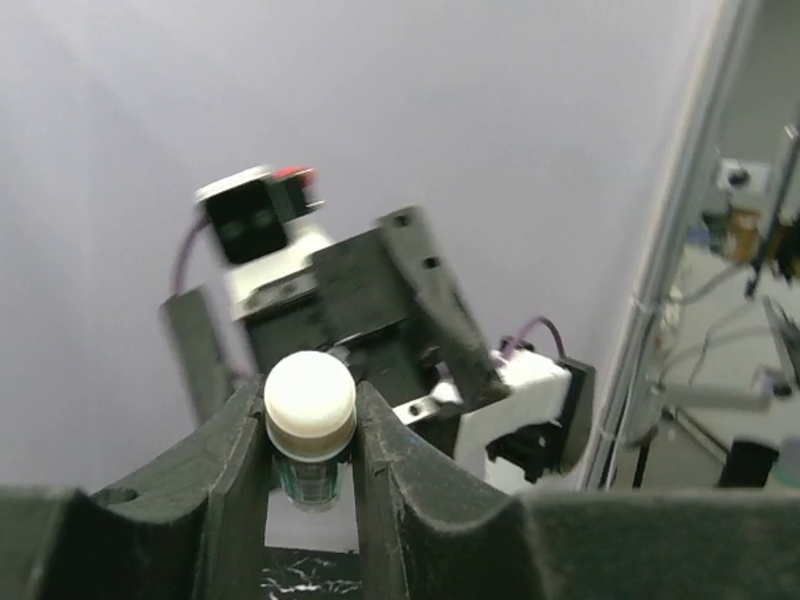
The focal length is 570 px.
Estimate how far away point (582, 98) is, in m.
0.712
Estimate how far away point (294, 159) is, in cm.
72.7
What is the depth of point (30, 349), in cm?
85.0
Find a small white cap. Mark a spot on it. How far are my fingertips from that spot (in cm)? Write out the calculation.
Where the fingertips would meet: pixel (310, 387), depth ≈ 14.9 cm
Small white cap: pixel (308, 383), depth ≈ 11.0 cm
Ahead = object depth - fingertip depth = 11.0 - 14.9 = -3.9 cm
Right of the fingertips ≈ 0.0 cm
Down from the fingertips ≈ -0.5 cm
Total distance = √(ahead² + right² + down²) = √((-3.9)² + 0.0² + (-0.5)²) = 3.9 cm
